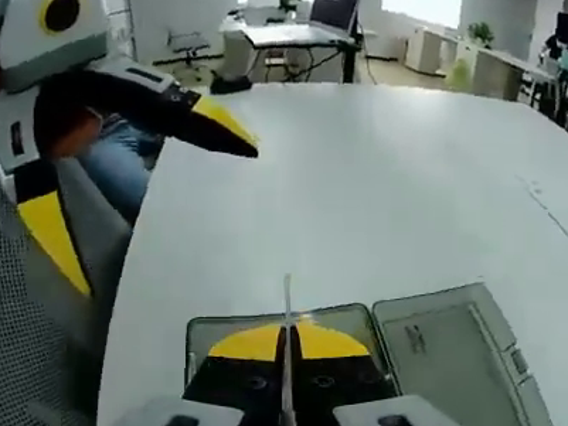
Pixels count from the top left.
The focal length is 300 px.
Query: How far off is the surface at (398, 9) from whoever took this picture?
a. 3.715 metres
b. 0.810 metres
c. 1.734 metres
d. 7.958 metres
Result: a.
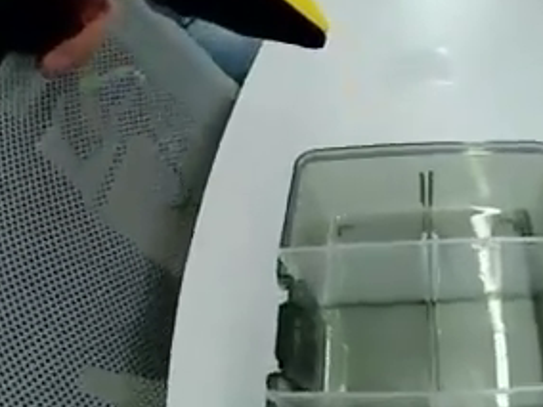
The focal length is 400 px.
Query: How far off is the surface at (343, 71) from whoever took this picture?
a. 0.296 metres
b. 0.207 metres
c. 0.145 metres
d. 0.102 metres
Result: a.
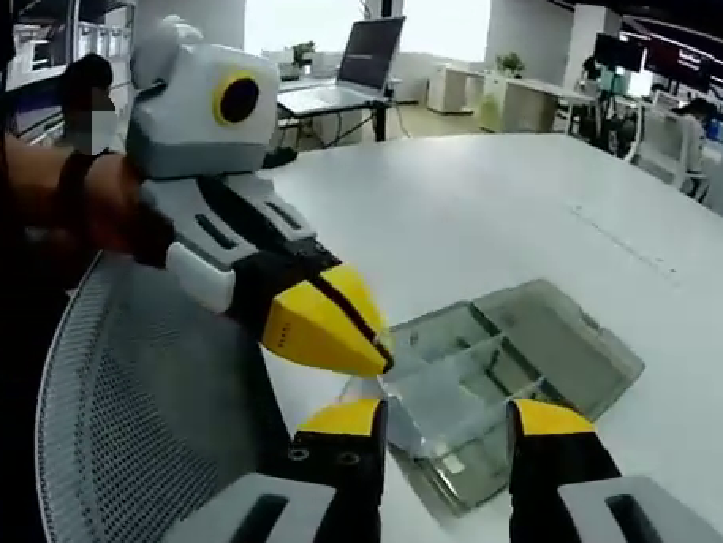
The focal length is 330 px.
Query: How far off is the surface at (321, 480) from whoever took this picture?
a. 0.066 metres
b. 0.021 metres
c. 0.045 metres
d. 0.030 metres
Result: a.
